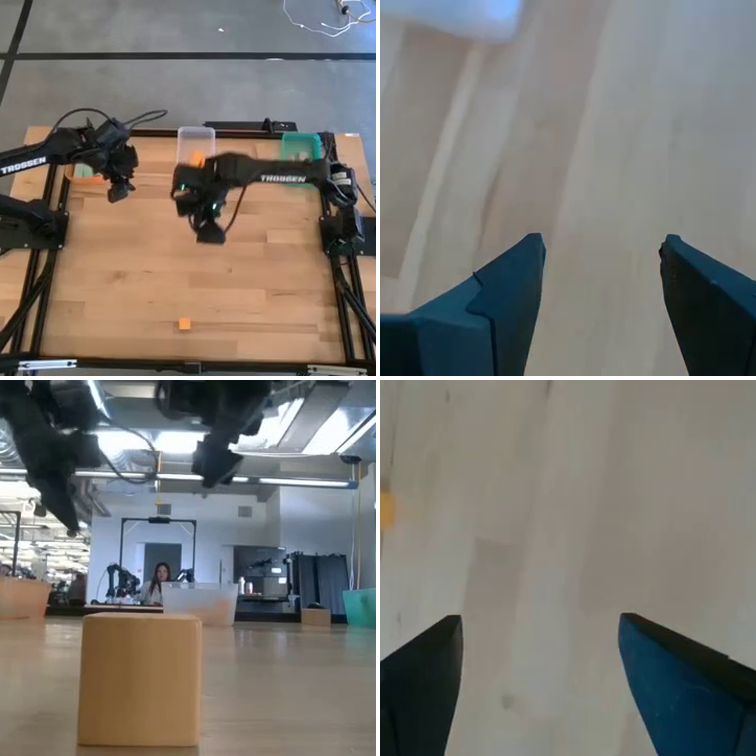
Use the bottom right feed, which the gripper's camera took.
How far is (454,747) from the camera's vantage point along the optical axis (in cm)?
31.0

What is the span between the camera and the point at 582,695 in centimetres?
27.9

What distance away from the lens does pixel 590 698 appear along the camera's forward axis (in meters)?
0.278

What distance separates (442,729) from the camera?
0.267 ft

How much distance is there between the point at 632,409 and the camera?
261mm

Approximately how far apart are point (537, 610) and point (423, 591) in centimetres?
10.8

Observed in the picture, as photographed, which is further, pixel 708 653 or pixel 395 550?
pixel 395 550

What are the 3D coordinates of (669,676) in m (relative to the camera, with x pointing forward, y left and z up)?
(0.083, -0.021, -0.023)

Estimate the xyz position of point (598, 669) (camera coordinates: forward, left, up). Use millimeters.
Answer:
(275, -21, -75)

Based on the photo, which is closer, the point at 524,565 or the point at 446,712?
the point at 446,712

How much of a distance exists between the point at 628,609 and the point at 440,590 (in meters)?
0.158

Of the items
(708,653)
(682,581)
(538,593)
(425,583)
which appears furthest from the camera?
(425,583)

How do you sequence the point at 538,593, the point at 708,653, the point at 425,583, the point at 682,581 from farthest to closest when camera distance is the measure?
the point at 425,583, the point at 538,593, the point at 682,581, the point at 708,653

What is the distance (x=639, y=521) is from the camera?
0.865 feet

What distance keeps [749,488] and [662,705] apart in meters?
0.201

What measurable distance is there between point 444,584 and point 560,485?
5.06 inches

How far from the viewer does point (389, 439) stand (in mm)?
314

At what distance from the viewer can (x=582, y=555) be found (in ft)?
0.901

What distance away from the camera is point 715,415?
25.0 centimetres

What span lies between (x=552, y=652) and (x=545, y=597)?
43mm

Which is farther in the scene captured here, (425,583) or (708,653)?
(425,583)

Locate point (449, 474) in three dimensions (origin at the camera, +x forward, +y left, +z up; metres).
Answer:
(0.300, 0.100, 0.079)

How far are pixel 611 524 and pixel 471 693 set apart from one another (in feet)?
0.593
